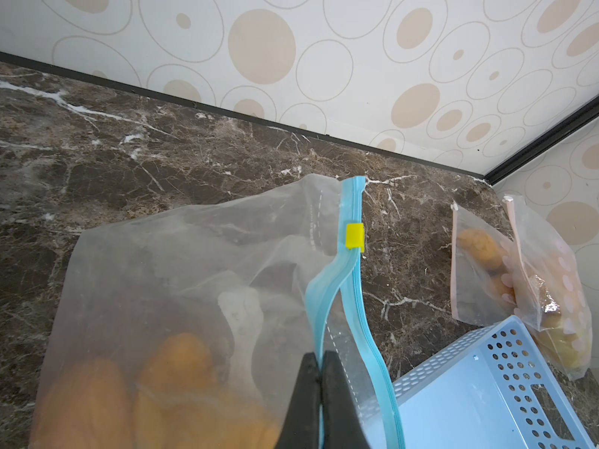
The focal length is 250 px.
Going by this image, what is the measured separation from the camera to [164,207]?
1.095ft

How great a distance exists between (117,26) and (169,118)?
0.12m

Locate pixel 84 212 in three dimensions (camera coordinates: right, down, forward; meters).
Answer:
(-0.236, -0.013, 0.299)

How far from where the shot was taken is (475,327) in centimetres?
42.2

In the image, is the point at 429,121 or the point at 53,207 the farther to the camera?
the point at 429,121

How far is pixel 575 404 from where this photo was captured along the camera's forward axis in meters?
0.44

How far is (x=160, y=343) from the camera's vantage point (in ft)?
0.86

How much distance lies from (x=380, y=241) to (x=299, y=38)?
0.34m

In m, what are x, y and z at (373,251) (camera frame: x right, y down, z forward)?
(0.129, 0.043, 0.427)

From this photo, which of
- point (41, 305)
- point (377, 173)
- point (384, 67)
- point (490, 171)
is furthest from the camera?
point (490, 171)

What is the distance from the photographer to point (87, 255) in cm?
28.0

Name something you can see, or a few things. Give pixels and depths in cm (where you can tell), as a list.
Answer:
- yellow slider (355,234): 12.1 cm
- clear zipper bag (195,264)

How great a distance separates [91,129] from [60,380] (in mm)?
274

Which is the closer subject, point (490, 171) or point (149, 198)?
point (149, 198)

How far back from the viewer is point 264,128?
0.46 metres

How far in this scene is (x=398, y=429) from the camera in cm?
11.3

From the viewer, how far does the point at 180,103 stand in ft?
1.39

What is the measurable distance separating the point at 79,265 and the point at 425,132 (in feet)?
2.20
